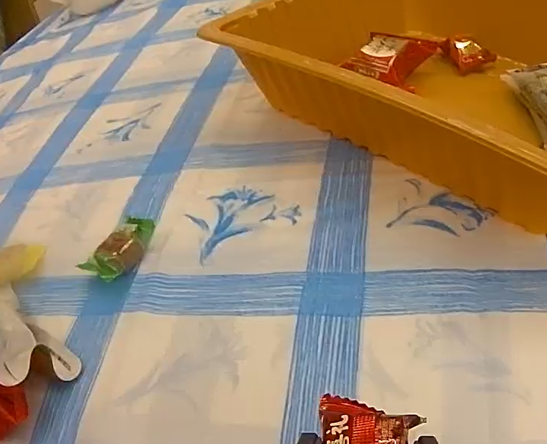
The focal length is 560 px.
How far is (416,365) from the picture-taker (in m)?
0.218

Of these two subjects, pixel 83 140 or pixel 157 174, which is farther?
pixel 83 140

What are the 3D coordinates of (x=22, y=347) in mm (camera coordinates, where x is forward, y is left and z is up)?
(243, 119, -53)

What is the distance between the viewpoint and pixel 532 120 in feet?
1.074

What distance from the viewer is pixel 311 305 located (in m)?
0.254

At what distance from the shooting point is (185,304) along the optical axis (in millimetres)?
270

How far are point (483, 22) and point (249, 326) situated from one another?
301mm

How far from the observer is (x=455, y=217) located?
10.88 inches

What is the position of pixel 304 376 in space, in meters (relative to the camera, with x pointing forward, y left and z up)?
(0.226, -0.012, -0.063)

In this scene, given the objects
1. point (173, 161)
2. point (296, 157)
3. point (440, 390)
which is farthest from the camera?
point (173, 161)

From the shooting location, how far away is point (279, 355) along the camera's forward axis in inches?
9.32

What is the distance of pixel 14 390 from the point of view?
233 millimetres

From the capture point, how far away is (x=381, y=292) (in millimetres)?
251

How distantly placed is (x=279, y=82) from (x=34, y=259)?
181 mm

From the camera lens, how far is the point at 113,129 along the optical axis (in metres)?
0.426

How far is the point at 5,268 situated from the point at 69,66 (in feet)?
1.067

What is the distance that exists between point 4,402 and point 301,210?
0.179 meters

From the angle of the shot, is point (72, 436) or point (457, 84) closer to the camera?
point (72, 436)

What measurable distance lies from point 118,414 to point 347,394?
0.328 ft

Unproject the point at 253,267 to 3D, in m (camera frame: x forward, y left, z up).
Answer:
(0.280, 0.010, -0.022)

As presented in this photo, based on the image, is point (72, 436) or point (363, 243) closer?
point (72, 436)

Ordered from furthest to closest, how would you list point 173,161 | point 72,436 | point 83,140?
point 83,140
point 173,161
point 72,436

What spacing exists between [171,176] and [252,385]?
0.169 meters
